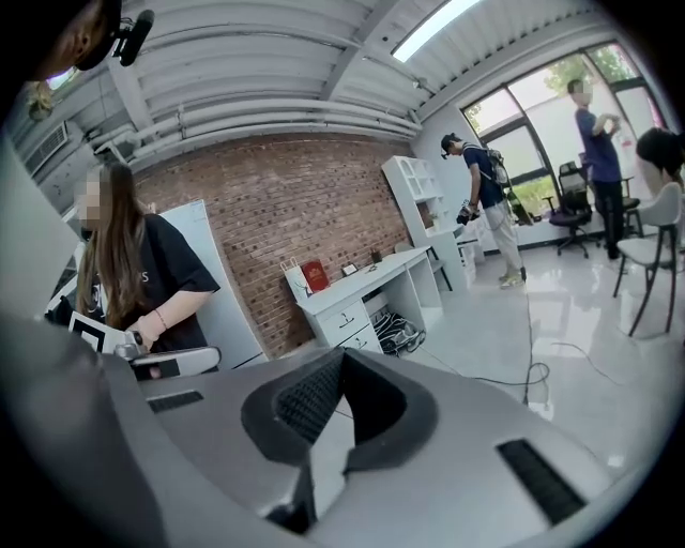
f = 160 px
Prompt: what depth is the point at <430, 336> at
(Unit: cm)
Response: 129.4cm

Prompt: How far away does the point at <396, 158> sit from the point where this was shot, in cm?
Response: 174.9cm

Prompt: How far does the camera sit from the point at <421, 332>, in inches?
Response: 52.0in

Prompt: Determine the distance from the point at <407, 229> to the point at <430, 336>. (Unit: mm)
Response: 1467mm

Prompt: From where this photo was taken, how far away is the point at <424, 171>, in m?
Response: 2.064m

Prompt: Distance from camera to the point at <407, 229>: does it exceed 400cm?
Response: no

